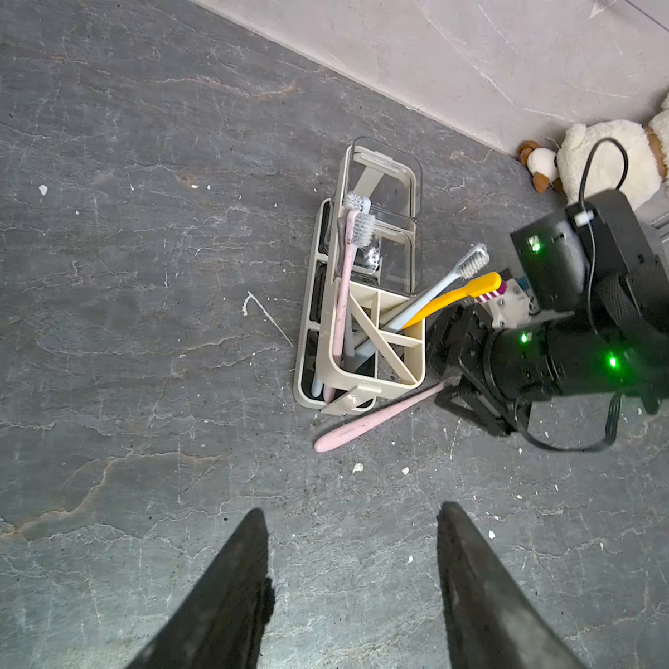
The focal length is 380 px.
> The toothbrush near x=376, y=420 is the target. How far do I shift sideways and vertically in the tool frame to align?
It's 2.3cm right and 16.9cm down.
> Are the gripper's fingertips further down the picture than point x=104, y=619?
No.
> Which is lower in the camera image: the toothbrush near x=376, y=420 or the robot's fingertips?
The robot's fingertips are lower in the camera image.
